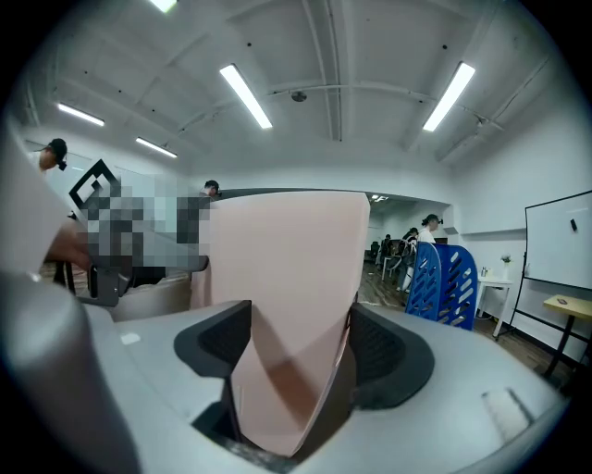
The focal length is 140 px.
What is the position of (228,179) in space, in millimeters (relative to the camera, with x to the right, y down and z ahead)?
(-1931, -1552, 3472)

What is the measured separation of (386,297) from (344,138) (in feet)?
11.392

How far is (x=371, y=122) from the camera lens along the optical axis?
2.092 metres

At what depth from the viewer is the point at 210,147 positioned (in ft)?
12.021

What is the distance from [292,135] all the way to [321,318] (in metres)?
3.879

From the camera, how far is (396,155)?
7.874ft

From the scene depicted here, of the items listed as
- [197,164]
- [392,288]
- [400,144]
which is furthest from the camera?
[197,164]

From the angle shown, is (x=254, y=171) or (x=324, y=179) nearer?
(x=324, y=179)

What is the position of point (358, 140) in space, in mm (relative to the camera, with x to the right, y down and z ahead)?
(1327, -2125, 2634)

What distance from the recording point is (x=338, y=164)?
2.735m

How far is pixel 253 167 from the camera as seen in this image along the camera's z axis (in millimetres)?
3262

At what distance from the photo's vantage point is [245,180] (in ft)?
10.889

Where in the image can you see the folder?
[288,269]

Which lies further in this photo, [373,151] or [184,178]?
[184,178]

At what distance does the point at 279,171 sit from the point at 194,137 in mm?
3030

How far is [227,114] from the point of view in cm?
237.4

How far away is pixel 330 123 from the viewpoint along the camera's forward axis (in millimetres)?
2298

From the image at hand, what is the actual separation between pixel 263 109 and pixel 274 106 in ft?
3.070
